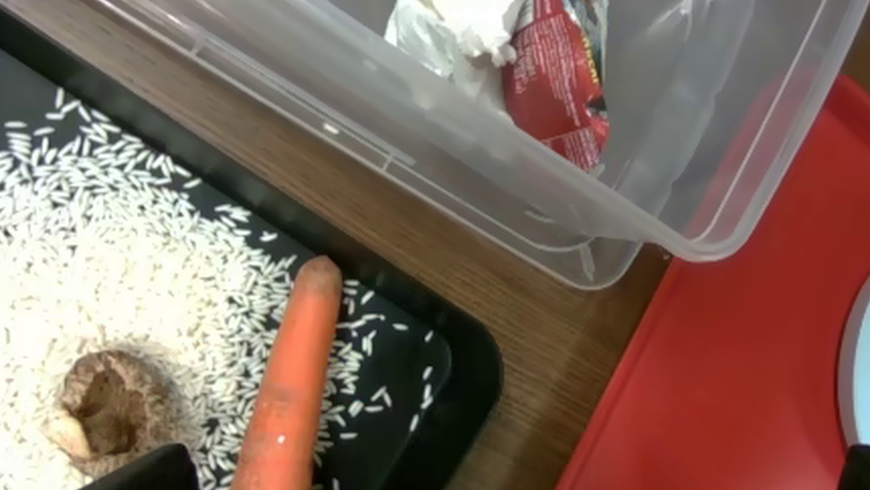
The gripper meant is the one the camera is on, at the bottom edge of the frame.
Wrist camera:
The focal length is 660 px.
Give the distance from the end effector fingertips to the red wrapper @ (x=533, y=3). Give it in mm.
195 mm
